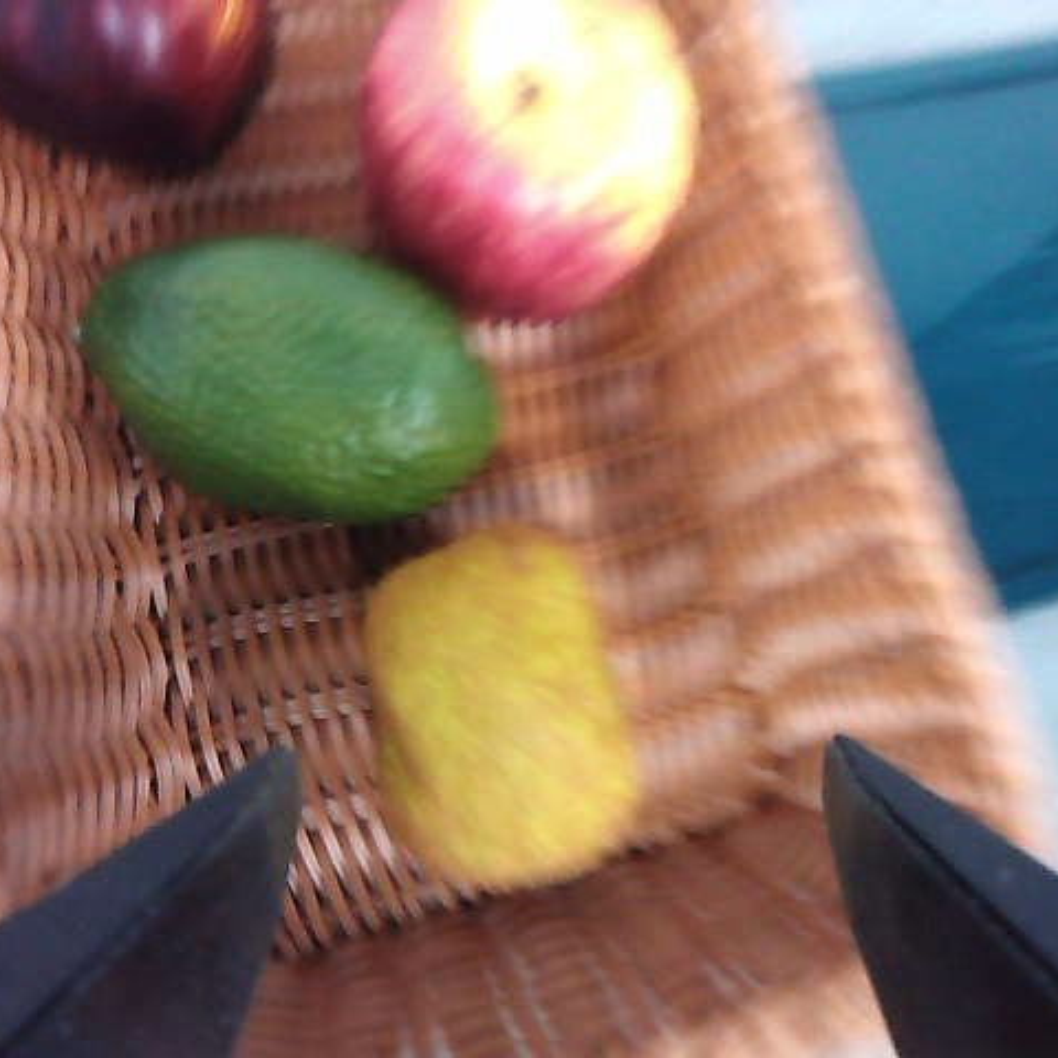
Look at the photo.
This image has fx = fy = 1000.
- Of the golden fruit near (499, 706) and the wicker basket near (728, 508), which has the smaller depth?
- The golden fruit.
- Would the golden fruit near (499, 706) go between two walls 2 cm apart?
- Nope.
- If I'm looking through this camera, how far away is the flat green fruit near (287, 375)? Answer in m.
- Approximately 0.190 m.
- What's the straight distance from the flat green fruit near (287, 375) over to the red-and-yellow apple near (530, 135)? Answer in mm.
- Approximately 65 mm.
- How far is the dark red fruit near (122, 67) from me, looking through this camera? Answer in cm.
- Approximately 19.8 cm.
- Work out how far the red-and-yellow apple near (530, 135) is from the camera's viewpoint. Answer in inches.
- Approximately 7.5 in.
